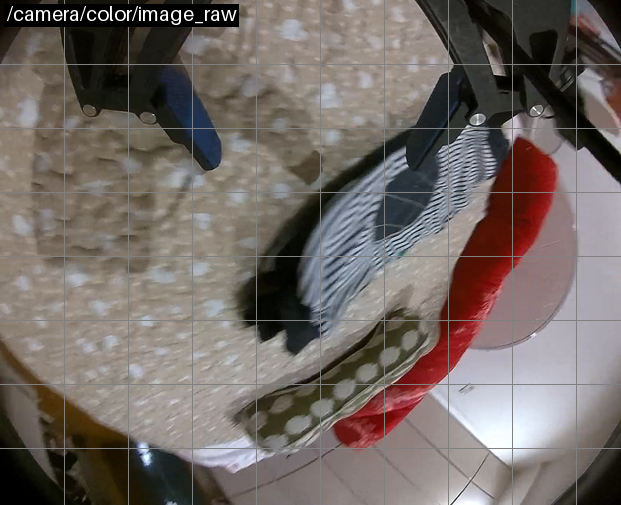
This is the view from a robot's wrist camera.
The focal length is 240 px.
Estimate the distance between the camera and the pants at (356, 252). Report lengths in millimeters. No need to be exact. Roughly 183 mm
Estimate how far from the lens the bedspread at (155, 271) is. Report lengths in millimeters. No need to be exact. Roughly 117 mm
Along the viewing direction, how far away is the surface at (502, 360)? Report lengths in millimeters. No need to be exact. Roughly 1253 mm
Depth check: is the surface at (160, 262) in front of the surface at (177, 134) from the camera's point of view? No
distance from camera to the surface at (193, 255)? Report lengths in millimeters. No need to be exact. Roughly 129 mm
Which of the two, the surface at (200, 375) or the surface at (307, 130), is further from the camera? The surface at (200, 375)
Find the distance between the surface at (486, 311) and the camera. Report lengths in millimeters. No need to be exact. Roughly 564 mm
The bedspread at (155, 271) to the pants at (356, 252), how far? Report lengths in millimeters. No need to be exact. Roughly 144 mm
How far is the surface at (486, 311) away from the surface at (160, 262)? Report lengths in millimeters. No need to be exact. Roughly 791 mm
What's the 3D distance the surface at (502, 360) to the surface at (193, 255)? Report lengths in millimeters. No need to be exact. Roughly 2151 mm
